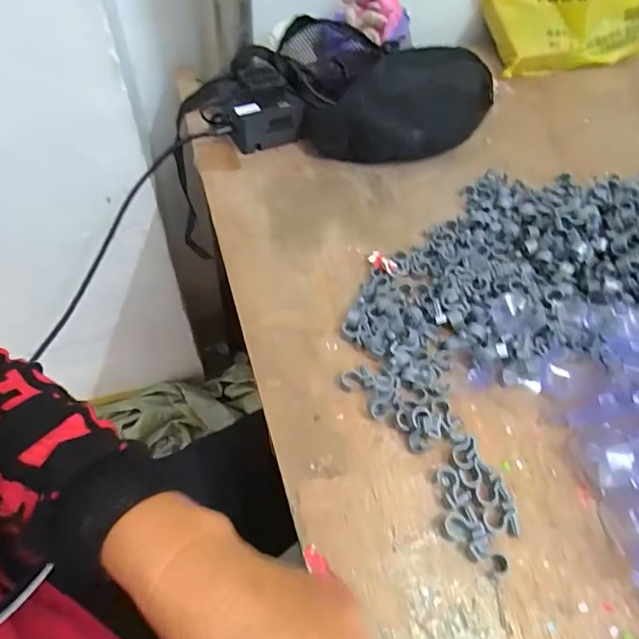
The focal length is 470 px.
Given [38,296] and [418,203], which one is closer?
[418,203]

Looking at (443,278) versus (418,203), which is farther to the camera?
(418,203)

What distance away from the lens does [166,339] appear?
34.76 inches

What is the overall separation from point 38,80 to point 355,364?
0.44m

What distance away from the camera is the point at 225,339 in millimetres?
1227

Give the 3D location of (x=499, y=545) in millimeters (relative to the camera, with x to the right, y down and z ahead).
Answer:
(114, 143, 298)

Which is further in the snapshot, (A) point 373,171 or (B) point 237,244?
(A) point 373,171

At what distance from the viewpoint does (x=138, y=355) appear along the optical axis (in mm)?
911

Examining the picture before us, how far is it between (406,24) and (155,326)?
2.027 ft

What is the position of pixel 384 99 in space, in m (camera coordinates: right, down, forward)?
(0.070, -0.237, 0.507)

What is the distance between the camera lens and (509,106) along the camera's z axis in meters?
0.64

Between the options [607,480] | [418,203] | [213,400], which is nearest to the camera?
[607,480]

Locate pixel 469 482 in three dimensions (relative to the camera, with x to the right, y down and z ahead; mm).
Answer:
(101, 110, 319)

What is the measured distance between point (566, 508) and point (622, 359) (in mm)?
128

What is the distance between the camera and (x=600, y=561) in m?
0.30

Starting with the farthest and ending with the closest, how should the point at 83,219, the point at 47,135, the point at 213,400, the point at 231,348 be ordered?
1. the point at 231,348
2. the point at 213,400
3. the point at 83,219
4. the point at 47,135

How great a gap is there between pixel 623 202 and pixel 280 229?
325 millimetres

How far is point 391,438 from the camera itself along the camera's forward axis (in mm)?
335

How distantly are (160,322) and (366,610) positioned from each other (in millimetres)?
664

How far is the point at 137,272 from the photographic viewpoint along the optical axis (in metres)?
0.73

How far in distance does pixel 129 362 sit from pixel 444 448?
746 mm

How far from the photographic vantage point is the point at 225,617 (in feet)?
0.63

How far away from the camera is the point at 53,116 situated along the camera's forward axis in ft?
1.73
